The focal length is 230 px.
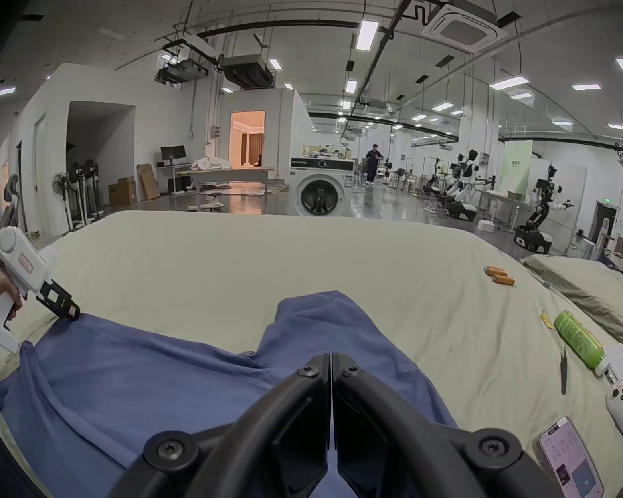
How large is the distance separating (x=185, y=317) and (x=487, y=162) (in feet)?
25.937

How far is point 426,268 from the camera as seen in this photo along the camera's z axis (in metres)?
0.564

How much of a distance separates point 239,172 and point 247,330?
198.1cm

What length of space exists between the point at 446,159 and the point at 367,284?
8143 mm

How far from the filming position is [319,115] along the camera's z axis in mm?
7165

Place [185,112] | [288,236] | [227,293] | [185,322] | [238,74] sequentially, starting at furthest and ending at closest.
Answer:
[185,112], [238,74], [288,236], [227,293], [185,322]

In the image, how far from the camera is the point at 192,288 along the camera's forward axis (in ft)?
1.429

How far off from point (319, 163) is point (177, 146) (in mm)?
5331

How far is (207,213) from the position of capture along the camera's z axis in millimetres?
1030

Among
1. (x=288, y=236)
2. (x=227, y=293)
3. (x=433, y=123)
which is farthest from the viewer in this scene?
(x=433, y=123)

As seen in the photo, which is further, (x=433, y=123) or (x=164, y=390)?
(x=433, y=123)

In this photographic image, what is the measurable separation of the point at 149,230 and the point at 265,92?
7037 millimetres

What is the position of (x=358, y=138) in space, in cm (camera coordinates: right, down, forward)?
(154.2, -380.6, 714.2)

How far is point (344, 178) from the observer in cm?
204.6

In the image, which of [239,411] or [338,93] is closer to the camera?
[239,411]

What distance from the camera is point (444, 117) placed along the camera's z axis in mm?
6361

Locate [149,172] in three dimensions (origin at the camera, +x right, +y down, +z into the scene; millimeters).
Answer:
(-4140, -1938, 4673)

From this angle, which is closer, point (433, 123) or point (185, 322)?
point (185, 322)

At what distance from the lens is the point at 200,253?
23.47 inches

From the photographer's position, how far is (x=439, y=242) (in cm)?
78.0

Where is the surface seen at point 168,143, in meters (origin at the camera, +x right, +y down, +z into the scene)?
(-4.088, -2.967, 5.256)

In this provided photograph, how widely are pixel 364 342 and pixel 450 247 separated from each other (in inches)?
24.08

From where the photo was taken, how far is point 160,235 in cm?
72.5
